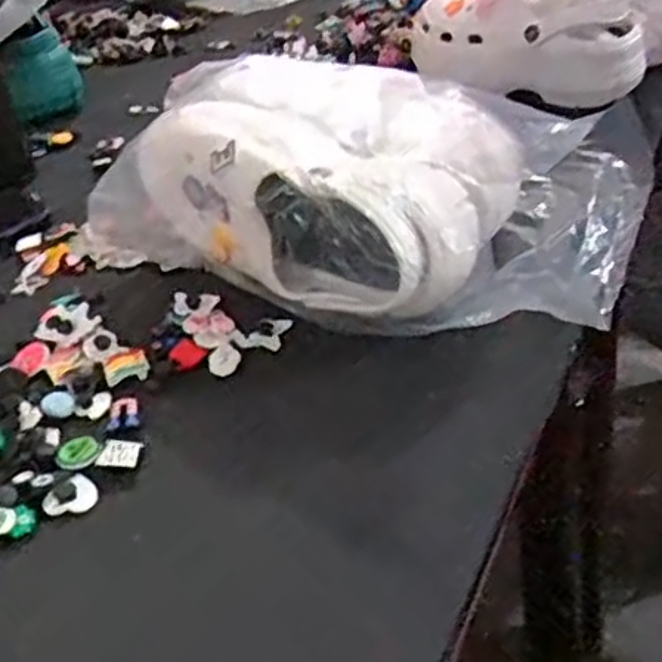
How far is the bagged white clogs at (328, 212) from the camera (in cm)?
65.0
